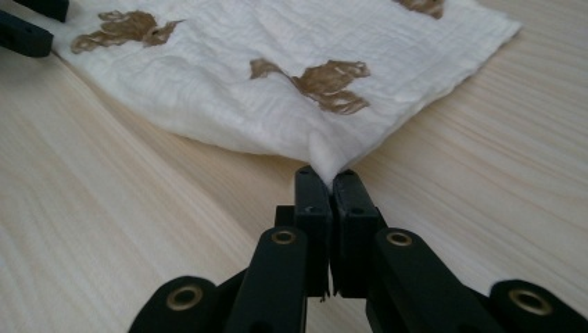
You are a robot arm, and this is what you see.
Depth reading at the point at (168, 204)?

157 mm

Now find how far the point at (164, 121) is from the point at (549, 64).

242 mm

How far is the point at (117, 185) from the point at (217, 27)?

132 mm

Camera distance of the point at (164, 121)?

177 mm

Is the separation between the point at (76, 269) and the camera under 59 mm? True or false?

false

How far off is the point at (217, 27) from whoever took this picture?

220 mm

